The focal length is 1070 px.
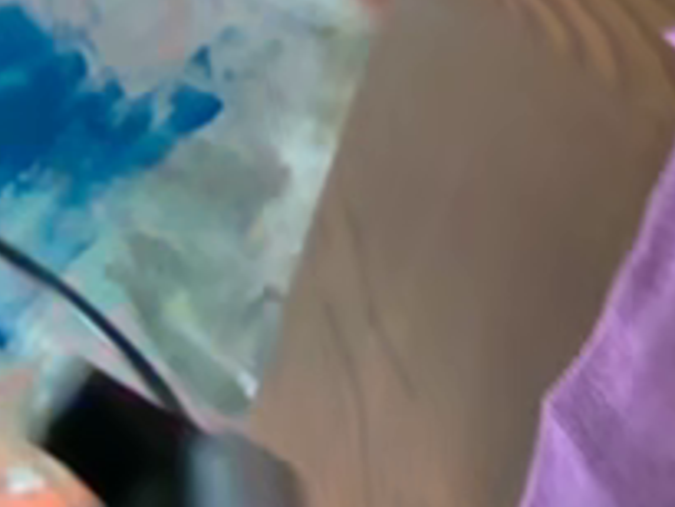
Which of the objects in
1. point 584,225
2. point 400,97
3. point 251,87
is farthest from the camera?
point 251,87

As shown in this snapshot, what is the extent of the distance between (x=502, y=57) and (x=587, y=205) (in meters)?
0.174

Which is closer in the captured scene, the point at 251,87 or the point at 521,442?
the point at 521,442

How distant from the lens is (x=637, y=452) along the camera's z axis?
0.289 m

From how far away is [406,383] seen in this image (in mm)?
536

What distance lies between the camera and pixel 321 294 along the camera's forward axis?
811mm

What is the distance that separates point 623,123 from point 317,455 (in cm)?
37.8

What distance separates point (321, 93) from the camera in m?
1.179

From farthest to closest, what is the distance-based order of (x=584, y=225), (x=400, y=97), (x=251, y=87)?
(x=251, y=87) > (x=400, y=97) > (x=584, y=225)

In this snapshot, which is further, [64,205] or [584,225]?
[64,205]

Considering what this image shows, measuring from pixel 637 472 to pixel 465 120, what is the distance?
0.302 m

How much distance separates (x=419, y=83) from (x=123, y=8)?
54.2 centimetres

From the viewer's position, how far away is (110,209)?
120.3 cm

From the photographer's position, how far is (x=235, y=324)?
125.6 centimetres

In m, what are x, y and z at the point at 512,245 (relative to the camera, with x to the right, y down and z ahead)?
(0.073, -0.003, 0.440)

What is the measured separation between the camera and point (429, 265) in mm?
554

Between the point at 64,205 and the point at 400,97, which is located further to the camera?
the point at 64,205

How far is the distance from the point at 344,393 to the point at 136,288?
2.043ft

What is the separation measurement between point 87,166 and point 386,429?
28.45 inches

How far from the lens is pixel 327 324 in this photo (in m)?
0.755

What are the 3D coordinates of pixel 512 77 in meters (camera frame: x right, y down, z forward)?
(0.083, -0.083, 0.502)

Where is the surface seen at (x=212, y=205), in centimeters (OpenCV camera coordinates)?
(-13.3, -5.1, 121.0)

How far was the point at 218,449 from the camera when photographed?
0.228 m
